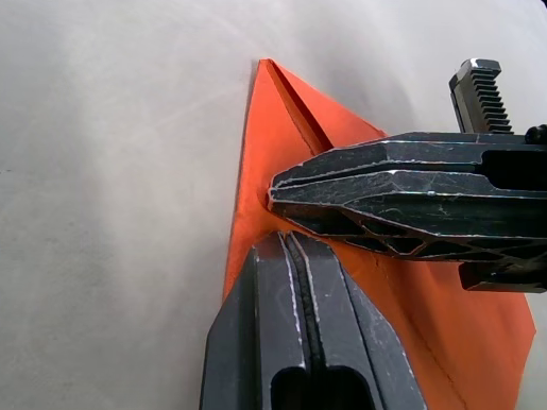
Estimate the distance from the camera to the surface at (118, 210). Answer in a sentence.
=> That's 3.5 inches.
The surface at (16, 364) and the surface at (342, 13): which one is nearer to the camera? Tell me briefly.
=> Should be the surface at (16, 364).
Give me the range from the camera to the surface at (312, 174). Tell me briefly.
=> Looks like 4.4 inches.
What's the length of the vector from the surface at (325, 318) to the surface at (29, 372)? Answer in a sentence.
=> My estimate is 2.0 inches.
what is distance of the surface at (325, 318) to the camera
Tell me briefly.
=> Estimated at 2.6 inches.
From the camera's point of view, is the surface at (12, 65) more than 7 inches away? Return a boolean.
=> false
